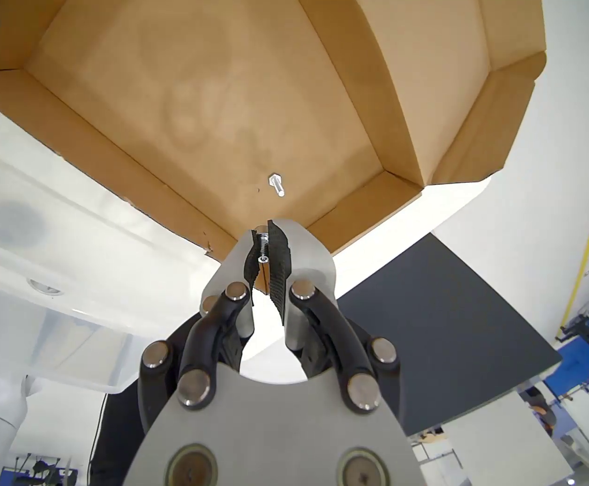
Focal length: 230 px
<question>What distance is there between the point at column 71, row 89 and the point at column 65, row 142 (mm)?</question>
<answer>58 mm</answer>
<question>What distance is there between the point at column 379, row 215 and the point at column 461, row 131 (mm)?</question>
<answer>130 mm</answer>
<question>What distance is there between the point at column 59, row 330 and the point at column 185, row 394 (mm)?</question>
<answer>398 mm</answer>
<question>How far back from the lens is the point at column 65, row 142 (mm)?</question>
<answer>145 mm</answer>
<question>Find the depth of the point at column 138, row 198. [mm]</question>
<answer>180 mm</answer>
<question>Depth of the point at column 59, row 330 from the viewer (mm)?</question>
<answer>287 mm</answer>
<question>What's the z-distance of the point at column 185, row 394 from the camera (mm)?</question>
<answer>53 mm</answer>
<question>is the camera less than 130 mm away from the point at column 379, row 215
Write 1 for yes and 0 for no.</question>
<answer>0</answer>
